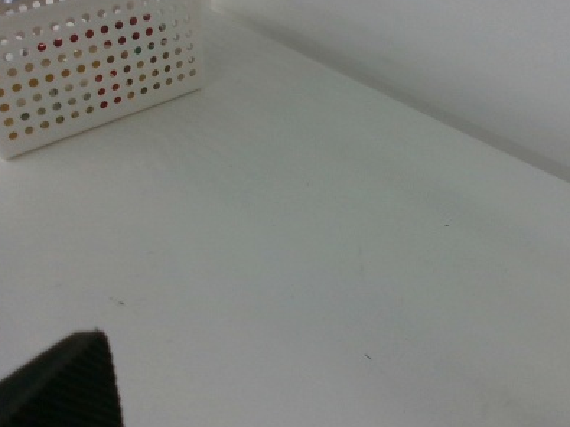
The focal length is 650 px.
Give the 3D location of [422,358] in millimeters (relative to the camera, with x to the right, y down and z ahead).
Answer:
(102, 108, 479)

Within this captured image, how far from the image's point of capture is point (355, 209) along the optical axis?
0.607m

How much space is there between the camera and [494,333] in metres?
0.496

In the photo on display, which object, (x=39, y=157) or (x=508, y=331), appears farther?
(x=39, y=157)

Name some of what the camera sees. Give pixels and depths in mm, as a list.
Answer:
- dustbin (90, 56): 656 mm

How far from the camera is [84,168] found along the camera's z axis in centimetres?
65.4

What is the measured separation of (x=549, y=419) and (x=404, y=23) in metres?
0.489

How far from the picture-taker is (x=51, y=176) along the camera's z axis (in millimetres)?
643

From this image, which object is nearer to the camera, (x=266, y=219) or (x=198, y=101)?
(x=266, y=219)

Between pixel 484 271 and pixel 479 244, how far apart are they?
0.112 ft

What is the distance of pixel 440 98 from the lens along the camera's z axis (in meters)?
0.772

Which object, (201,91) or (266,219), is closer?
(266,219)

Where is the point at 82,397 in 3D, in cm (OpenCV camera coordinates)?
(-3.4, 3.1, 11.3)

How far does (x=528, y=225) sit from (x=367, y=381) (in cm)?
23.9

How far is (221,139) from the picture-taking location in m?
0.692

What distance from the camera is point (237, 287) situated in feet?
1.749

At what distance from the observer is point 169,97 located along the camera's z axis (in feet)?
2.474

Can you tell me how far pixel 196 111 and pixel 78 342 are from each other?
635 millimetres
